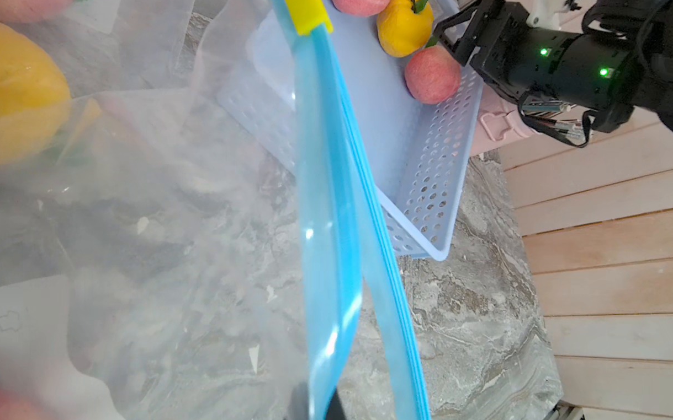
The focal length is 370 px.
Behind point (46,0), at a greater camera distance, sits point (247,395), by 3 inches.
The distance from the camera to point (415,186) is 17 inches.
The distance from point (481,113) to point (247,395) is 17 inches.
